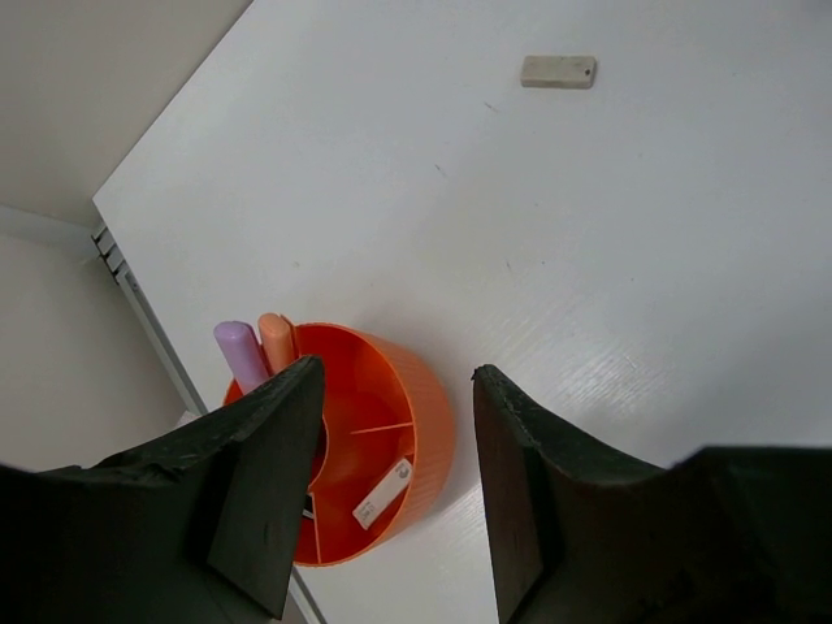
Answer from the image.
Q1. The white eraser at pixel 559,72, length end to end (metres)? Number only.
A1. 0.06

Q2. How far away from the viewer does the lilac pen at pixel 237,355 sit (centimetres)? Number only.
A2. 31

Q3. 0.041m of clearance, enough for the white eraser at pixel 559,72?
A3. Yes

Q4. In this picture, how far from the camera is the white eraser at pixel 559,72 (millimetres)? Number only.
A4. 385

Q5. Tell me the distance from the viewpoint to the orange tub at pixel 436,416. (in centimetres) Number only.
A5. 33

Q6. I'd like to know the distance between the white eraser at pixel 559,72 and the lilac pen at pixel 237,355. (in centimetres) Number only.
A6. 31

